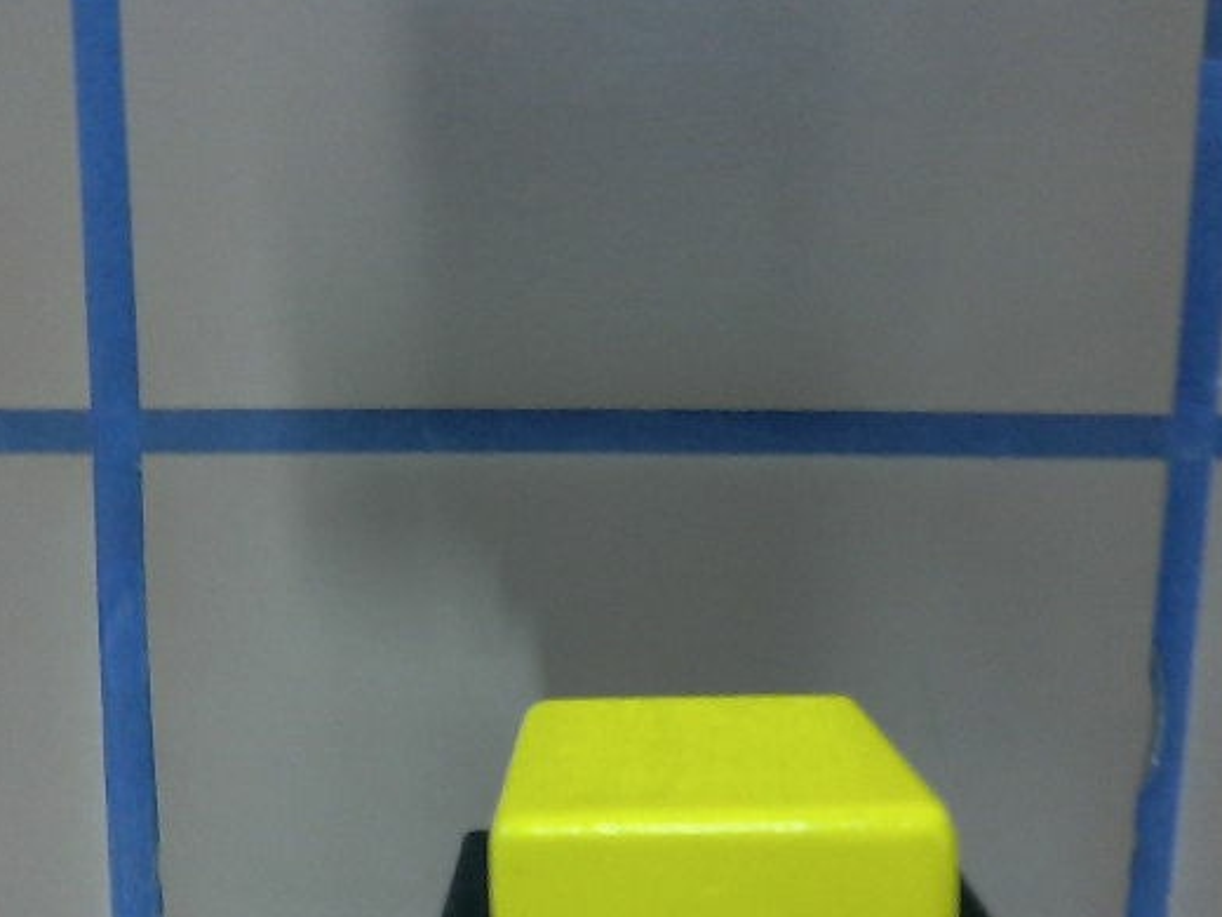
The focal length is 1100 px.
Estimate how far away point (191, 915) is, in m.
0.26
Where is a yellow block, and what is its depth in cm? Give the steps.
Location: (724, 871)
Opposite edges: (492, 900), (957, 900)
Apparent size = 957 - 492 = 465 px
Actual size ≈ 5.1 cm
Depth = focal length · actual size / apparent size = 1100 · 5.1 / 465 = 12.1 cm
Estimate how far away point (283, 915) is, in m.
0.26
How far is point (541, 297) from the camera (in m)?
0.24
